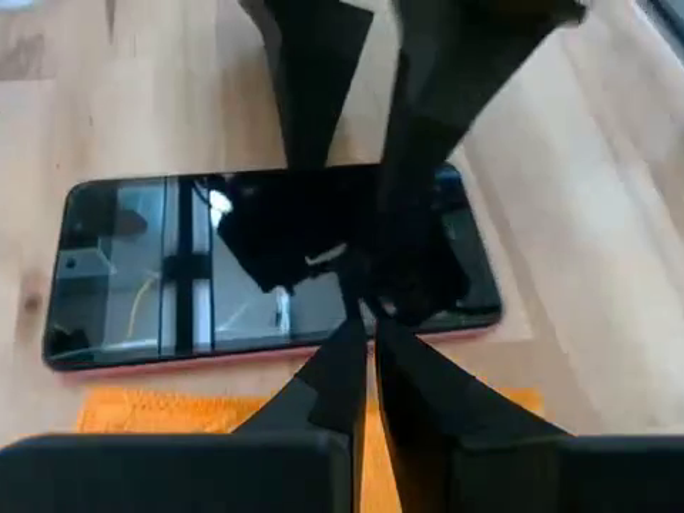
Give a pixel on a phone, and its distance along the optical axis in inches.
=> 157,285, 6.2 inches
